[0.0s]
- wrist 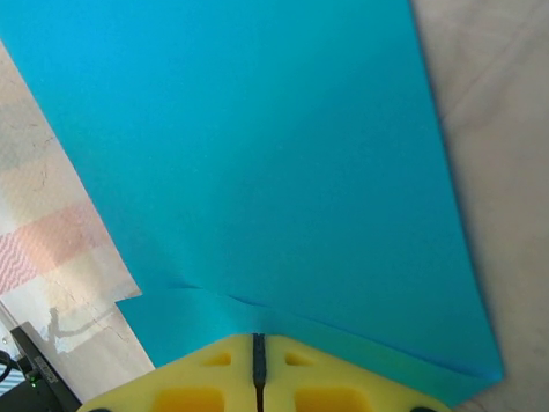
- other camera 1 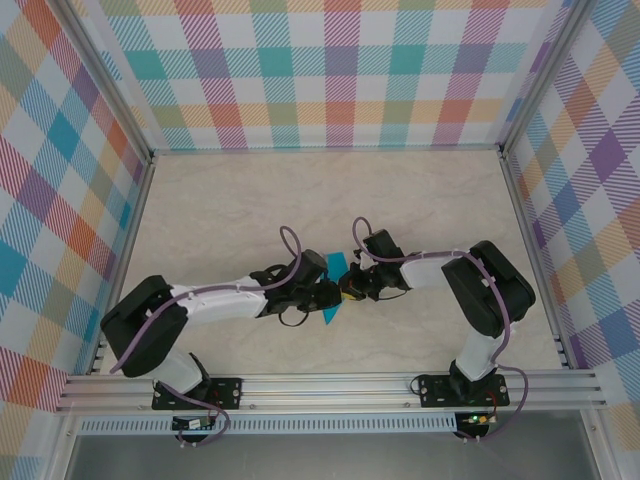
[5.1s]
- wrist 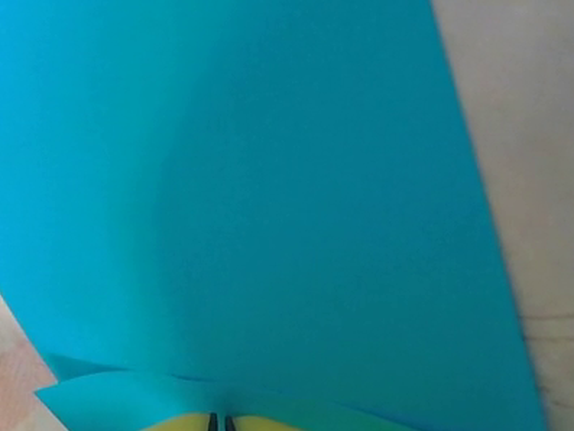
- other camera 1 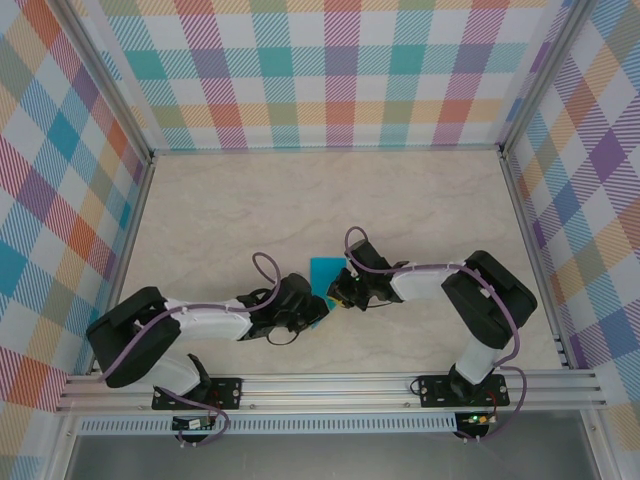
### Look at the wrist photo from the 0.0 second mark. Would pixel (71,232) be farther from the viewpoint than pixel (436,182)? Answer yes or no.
Yes.

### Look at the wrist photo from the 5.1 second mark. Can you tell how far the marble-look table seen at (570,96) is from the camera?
1.8 inches.

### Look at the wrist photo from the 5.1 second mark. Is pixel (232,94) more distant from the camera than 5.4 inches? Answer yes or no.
No.

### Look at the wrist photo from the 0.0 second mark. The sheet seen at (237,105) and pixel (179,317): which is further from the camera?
Pixel (179,317).

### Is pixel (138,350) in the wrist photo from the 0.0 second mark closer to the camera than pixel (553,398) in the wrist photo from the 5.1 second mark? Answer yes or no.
No.

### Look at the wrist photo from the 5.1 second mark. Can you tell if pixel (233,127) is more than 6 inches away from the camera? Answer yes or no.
No.

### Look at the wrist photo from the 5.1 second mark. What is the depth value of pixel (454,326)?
2.3 inches.

